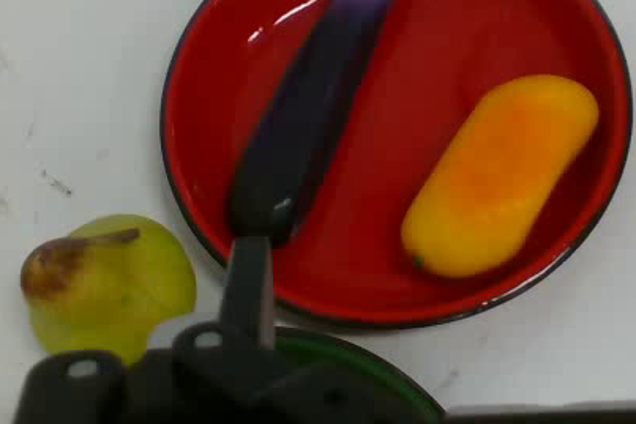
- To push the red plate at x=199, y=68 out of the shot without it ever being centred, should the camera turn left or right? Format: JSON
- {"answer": "right"}
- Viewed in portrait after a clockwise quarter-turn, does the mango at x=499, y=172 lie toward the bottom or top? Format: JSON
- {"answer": "bottom"}
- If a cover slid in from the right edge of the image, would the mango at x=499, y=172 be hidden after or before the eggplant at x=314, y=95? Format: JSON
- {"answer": "before"}
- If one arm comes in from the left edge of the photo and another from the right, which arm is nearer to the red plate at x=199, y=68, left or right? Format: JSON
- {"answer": "left"}
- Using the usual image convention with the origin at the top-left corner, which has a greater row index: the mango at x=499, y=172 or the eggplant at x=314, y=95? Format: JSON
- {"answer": "the mango"}
